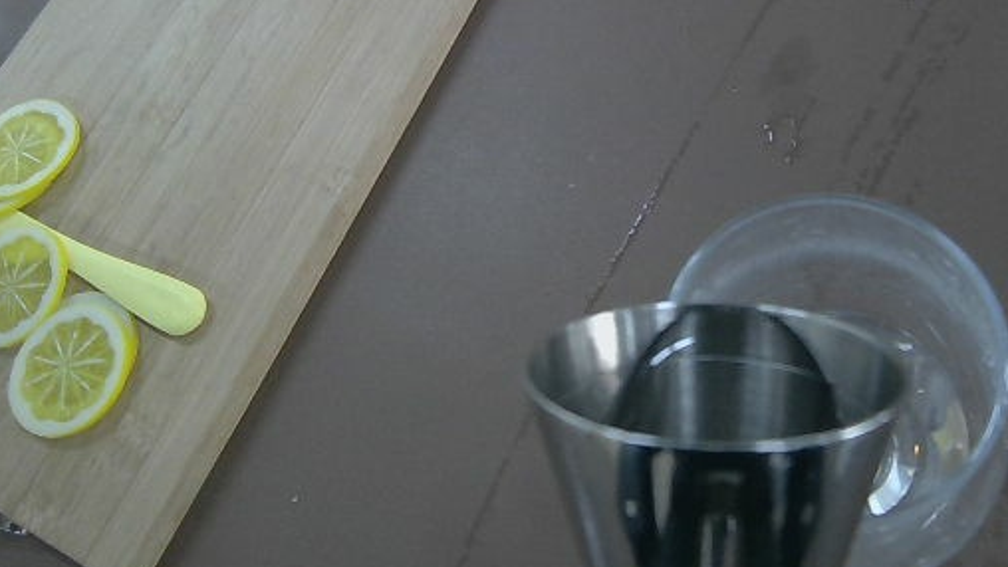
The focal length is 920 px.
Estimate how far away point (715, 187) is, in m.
0.400
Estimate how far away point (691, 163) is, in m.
0.407
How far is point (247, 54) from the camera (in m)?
0.465
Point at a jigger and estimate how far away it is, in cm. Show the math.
Position in the image: (697, 500)
Edges: (560, 481), (872, 481)
Size in pixels = 872 - 560 = 312 px
Physical size: about 5.1 cm
Depth = focal length * physical size / size in pixels = 920 * 5.1 / 312 = 15.0 cm
